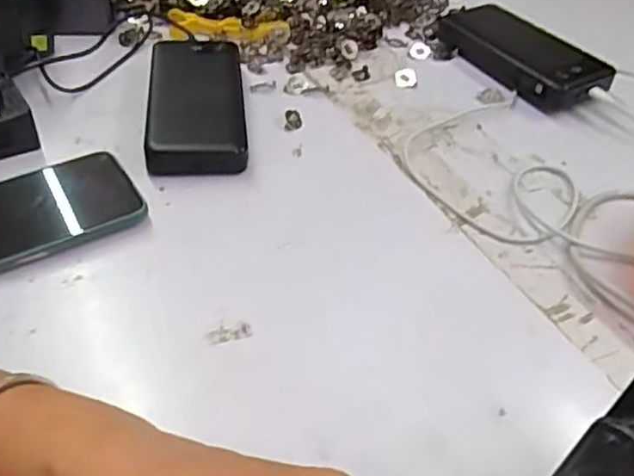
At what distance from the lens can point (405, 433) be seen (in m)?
0.346

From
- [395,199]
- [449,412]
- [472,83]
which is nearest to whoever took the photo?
[449,412]

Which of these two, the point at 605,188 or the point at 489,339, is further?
the point at 605,188

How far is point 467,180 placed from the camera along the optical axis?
49.0 centimetres

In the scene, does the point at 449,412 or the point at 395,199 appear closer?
the point at 449,412

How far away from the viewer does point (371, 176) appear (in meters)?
0.476

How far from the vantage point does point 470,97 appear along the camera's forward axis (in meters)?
0.570

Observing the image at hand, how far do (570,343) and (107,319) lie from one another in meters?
0.273

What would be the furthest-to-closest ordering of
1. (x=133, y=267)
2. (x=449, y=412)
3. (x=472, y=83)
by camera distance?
(x=472, y=83)
(x=133, y=267)
(x=449, y=412)

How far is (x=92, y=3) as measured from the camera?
0.585 meters

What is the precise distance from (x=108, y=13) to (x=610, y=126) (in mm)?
458

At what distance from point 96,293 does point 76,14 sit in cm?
32.1

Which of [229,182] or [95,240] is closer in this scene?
[95,240]

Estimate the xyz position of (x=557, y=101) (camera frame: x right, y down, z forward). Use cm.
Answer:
(20.4, -11.6, 55.4)

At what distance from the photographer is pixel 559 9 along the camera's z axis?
72.0 centimetres

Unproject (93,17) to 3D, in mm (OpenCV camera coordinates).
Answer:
(-206, -203, 589)

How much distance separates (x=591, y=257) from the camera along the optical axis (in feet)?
1.421

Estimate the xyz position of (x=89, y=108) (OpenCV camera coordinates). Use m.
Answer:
(-0.183, -0.105, 0.514)

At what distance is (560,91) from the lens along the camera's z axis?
0.553m

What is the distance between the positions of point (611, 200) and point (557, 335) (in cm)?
14.5

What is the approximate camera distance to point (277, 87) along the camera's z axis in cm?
55.9

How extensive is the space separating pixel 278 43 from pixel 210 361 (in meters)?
0.354

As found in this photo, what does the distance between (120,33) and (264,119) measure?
6.80 inches
